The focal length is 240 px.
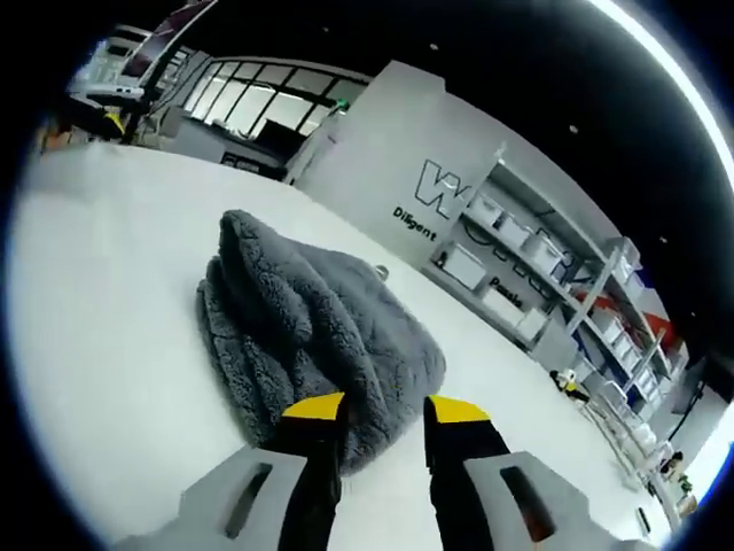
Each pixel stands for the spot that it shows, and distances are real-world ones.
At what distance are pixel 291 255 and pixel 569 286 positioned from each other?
2.642 metres

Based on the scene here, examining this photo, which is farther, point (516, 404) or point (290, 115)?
point (290, 115)

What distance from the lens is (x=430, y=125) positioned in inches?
89.06

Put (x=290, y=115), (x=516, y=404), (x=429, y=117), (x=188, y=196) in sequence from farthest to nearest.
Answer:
(x=290, y=115) > (x=429, y=117) > (x=516, y=404) > (x=188, y=196)

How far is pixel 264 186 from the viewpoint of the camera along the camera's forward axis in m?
0.649

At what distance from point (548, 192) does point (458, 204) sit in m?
1.146

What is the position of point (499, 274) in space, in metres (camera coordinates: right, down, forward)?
(1.291, -0.119, 2.443)

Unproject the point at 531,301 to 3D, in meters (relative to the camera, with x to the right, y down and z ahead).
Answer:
(1.711, 0.176, 2.394)

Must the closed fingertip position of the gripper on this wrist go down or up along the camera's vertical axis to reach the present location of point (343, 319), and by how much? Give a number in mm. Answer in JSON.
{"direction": "up", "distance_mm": 37}

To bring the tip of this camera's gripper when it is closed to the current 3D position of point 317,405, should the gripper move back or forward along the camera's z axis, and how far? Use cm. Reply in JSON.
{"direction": "back", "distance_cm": 4.1}

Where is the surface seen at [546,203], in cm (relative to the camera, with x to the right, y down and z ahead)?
(149.3, -74.3, 174.0)

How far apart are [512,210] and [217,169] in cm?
263.6

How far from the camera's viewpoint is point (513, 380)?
472 millimetres

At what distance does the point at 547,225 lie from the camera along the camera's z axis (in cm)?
217.7

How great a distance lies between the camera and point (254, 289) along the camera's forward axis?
12.7 centimetres

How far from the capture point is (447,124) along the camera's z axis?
223.3 centimetres

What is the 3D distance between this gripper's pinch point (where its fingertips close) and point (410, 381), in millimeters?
28

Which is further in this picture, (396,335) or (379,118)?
(379,118)

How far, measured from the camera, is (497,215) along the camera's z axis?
1.934 metres

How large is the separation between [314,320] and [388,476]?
0.118 m

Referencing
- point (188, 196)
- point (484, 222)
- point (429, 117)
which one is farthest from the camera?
point (429, 117)

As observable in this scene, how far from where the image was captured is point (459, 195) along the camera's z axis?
2404mm

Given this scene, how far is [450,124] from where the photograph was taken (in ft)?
7.315

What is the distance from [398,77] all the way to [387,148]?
1.011 meters

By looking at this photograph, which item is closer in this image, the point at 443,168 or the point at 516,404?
the point at 516,404

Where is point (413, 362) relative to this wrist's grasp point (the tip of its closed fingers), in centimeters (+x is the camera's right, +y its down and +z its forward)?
(1.2, -0.1, 4.0)

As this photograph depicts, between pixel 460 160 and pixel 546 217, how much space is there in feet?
3.653
